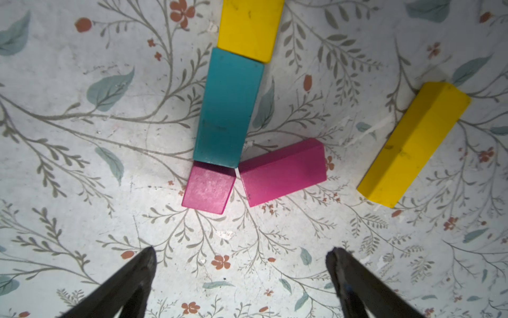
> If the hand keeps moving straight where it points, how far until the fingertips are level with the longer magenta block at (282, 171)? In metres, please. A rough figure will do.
about 0.04 metres
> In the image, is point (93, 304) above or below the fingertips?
below
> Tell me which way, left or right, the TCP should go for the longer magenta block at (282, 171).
right
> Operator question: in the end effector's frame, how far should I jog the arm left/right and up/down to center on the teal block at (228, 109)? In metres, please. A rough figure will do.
left 0.01 metres and up 0.06 metres
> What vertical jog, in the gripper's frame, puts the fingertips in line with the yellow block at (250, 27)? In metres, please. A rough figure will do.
up 0.10 metres
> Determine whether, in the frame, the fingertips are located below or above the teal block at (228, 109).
below
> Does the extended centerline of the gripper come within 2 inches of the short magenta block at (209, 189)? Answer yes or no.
yes
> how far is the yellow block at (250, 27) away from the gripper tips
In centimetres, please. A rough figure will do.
about 11 centimetres
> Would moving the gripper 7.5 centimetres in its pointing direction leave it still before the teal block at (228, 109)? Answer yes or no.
no
